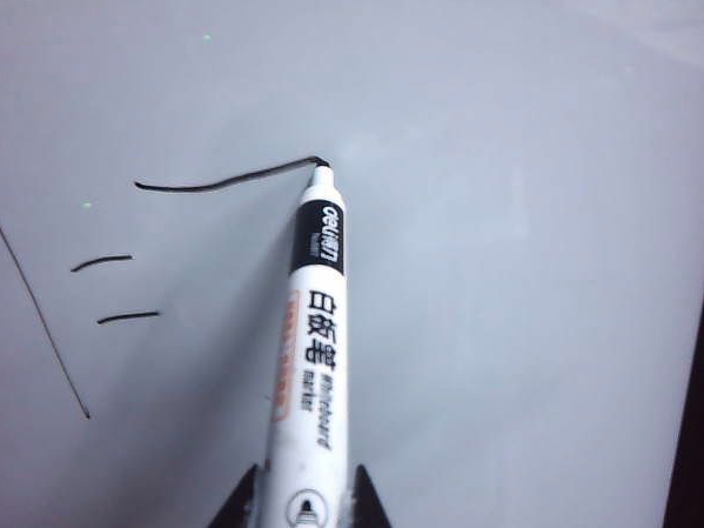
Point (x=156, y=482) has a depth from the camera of 30.2 cm.
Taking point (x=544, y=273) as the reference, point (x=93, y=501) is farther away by 14.1 cm.
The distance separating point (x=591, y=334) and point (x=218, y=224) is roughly 14.5 cm.
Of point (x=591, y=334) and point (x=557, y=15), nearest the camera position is point (x=557, y=15).
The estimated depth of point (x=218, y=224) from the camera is 20.3 cm.
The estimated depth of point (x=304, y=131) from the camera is 17.7 cm.
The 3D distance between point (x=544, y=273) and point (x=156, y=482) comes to 24.3 cm.
